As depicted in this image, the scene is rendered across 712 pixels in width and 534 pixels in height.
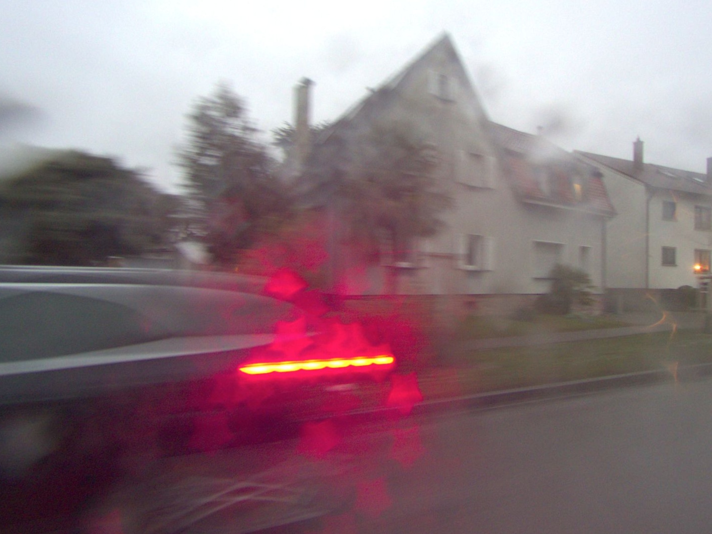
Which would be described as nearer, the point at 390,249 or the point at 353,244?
the point at 390,249

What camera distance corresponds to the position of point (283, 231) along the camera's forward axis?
1222 centimetres

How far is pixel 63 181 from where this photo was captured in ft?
33.0

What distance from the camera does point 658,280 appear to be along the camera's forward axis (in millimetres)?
30005

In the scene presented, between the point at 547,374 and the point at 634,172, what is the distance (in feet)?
90.7

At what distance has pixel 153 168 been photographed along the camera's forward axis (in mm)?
11139

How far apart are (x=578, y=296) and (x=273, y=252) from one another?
517 inches

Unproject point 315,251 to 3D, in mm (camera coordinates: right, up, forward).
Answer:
(-1057, 396, 13080)

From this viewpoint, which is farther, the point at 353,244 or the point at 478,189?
the point at 478,189

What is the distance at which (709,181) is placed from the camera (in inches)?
539

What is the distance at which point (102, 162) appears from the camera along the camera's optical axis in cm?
1076

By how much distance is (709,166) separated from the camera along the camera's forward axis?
13.7 m

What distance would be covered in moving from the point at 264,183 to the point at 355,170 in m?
2.83

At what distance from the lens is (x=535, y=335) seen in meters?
12.9

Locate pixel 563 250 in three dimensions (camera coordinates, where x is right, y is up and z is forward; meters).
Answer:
(8.88, 0.69, 20.59)

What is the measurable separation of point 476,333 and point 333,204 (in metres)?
5.70

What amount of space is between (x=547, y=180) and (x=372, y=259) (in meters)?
9.96

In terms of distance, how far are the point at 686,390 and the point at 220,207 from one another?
38.1 feet

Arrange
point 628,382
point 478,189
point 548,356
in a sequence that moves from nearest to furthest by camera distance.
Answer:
point 628,382 < point 548,356 < point 478,189

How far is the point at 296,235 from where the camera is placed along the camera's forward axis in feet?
41.4

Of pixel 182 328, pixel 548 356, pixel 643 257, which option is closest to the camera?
pixel 182 328

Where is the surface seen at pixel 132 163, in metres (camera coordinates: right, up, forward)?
(-5.22, 2.31, 11.79)

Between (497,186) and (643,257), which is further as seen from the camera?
(643,257)
